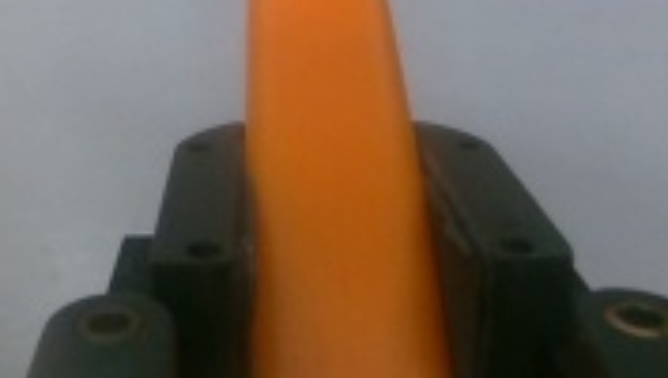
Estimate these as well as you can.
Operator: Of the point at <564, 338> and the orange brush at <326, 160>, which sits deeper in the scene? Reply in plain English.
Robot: Farther: the orange brush at <326, 160>
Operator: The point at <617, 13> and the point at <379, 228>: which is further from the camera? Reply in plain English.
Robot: The point at <617, 13>.
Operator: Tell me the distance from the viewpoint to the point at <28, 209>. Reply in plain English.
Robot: It's about 0.193 m away.
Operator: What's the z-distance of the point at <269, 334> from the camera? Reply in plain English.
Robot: It's 0.087 m away.
